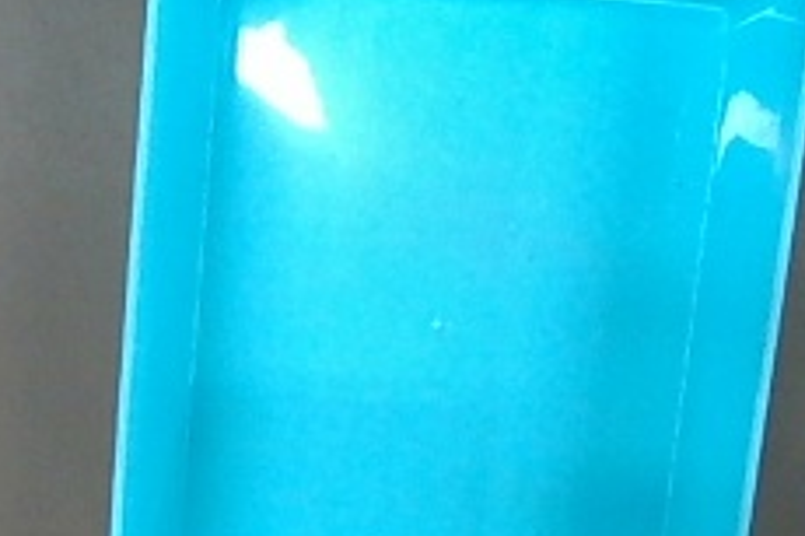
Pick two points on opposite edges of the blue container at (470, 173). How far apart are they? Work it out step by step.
Actual size ~ 24.6 cm
Edges: (129, 313), (766, 373)
Size in the image = sqrt((766 - 129)**2 + (373 - 313)**2) = 640 px
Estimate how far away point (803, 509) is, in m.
0.617
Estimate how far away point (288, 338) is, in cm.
61.0
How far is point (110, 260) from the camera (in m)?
0.607
